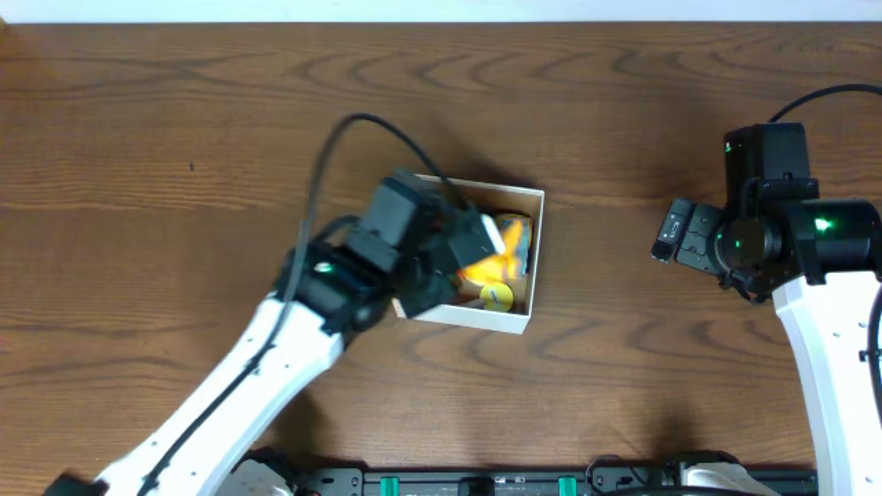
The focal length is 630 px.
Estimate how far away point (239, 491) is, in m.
0.607
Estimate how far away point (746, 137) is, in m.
0.533
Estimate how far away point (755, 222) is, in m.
0.468
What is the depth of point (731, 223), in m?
0.586
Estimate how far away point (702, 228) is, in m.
0.632
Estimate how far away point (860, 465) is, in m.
0.399
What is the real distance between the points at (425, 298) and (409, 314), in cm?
2.6
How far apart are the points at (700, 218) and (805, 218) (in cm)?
18.5
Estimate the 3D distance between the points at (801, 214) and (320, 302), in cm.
35.7
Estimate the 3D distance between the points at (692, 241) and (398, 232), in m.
0.308
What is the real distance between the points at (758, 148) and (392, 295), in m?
0.326
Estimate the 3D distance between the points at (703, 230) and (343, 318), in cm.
37.9
